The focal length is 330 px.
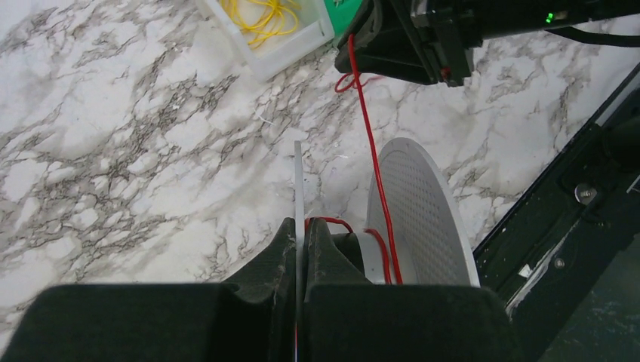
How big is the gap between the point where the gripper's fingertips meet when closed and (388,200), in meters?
0.07

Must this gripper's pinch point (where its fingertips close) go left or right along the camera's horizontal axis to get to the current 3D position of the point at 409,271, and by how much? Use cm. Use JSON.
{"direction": "right", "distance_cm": 5.3}

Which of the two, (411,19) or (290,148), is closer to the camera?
(411,19)

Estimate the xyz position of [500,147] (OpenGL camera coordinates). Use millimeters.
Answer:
(237, 50, -433)

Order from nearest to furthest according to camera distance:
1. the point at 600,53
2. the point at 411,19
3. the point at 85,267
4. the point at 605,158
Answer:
the point at 411,19 → the point at 85,267 → the point at 605,158 → the point at 600,53

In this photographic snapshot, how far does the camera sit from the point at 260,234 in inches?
15.58

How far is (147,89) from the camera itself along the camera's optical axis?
0.43 metres

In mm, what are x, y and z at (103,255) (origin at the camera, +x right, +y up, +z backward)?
(-261, -84, -383)

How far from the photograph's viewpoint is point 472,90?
0.45 metres

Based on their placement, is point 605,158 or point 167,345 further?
point 605,158

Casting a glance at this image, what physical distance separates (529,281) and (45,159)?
61.8cm

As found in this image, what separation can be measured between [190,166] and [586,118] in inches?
21.10

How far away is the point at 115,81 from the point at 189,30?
0.398ft

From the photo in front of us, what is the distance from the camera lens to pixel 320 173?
0.41 meters

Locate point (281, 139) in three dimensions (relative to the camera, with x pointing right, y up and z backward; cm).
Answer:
(-5.4, 5.9, -42.3)

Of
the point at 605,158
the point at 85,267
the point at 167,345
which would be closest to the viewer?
the point at 167,345

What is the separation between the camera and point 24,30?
1.458 ft

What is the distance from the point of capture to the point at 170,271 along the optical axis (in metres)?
0.38

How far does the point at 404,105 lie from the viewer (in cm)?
44.0

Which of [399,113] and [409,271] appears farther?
[399,113]

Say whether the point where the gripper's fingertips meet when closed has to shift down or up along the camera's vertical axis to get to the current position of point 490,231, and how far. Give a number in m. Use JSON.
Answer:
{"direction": "down", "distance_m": 0.040}

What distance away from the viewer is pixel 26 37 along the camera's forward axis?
442mm

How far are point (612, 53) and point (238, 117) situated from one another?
1.784ft

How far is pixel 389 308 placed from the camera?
0.03 metres

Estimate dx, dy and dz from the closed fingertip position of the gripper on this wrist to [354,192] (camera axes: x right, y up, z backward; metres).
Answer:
(0.047, 0.009, -0.262)

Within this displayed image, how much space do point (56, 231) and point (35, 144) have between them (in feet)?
0.39

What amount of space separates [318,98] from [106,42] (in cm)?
30.2
